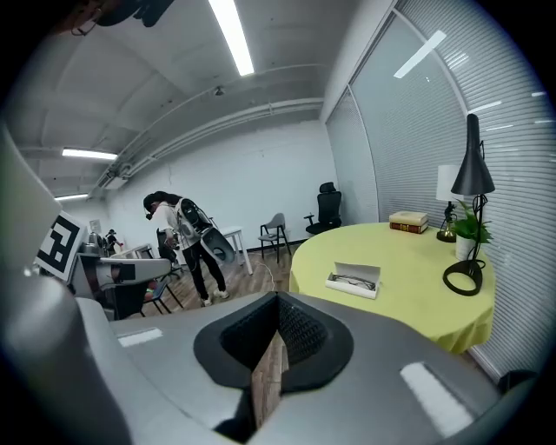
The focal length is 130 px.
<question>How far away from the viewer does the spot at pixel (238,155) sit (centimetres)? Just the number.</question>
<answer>266.3</answer>
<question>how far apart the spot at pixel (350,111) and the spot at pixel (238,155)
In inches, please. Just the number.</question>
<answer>90.6</answer>
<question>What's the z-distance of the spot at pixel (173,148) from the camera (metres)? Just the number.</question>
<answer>2.305</answer>
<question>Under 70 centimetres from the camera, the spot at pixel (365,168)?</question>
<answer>no</answer>
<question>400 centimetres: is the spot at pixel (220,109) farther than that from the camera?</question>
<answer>no</answer>
